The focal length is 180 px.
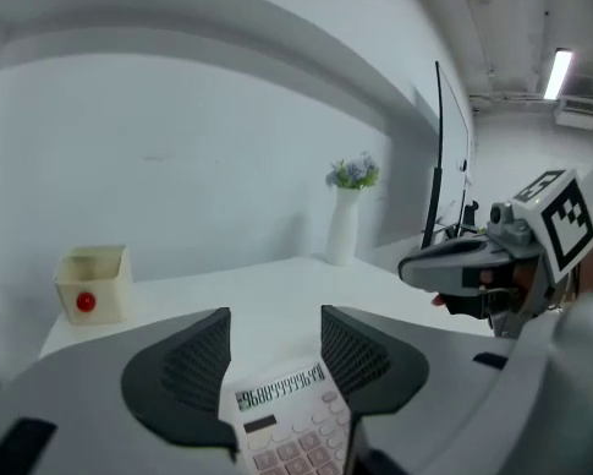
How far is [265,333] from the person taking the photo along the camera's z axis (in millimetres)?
306

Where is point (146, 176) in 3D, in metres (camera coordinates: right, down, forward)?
(-0.385, -0.148, 0.366)

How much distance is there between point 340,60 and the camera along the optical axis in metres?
0.502

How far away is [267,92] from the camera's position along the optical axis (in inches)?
18.83

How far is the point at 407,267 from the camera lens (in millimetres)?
180

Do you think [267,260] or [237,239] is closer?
[237,239]

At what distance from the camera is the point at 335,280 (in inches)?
19.80

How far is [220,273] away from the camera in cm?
45.8

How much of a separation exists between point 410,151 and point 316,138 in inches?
36.59

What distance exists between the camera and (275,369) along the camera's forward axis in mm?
244

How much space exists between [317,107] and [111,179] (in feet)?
2.359

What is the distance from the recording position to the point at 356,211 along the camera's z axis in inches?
21.73

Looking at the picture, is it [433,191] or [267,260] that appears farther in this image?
[433,191]

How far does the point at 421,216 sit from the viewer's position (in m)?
1.562

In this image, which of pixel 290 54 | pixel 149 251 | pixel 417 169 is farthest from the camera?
pixel 417 169

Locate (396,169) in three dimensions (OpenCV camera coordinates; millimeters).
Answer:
(653, -418, 1075)

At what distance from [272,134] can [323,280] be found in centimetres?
47.7

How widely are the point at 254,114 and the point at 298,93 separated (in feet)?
0.668

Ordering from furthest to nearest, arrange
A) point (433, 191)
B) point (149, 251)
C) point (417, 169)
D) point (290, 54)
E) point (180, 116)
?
point (417, 169), point (433, 191), point (290, 54), point (149, 251), point (180, 116)

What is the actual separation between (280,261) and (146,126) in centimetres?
54.3

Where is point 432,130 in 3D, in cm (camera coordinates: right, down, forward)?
(100.2, -72.9, 105.5)

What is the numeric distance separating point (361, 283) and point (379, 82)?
32.39 inches

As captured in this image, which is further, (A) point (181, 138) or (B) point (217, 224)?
(B) point (217, 224)
